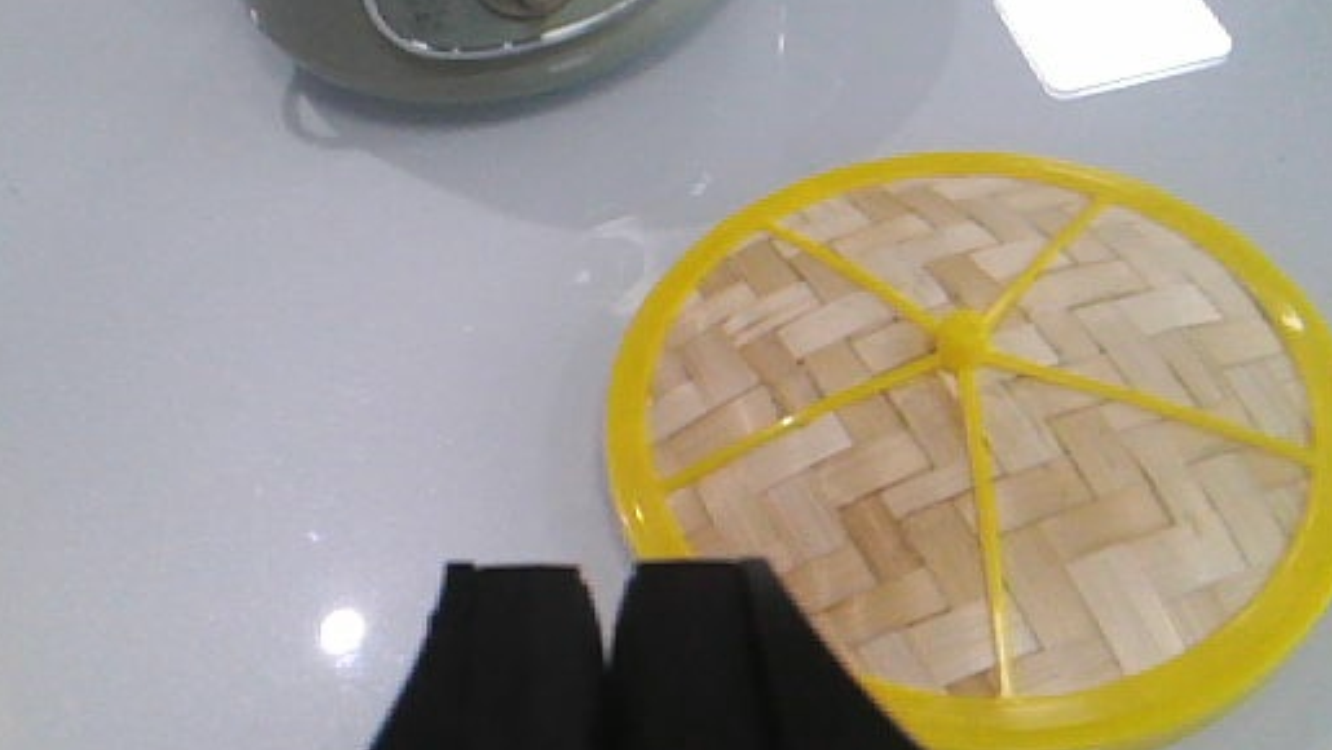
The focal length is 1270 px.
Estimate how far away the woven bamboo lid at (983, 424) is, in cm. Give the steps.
Actual span ≈ 21.4 cm
Endpoints: (708, 237), (1299, 638)
Apparent span = √((1299 − 708)² + (638 − 237)²) = 714 px
Depth = focal length × actual span / apparent span = 1270 × 21.4 / 714 = 38.1 cm
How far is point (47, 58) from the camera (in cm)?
62.2
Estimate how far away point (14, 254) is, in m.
0.534
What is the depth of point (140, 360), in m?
0.485
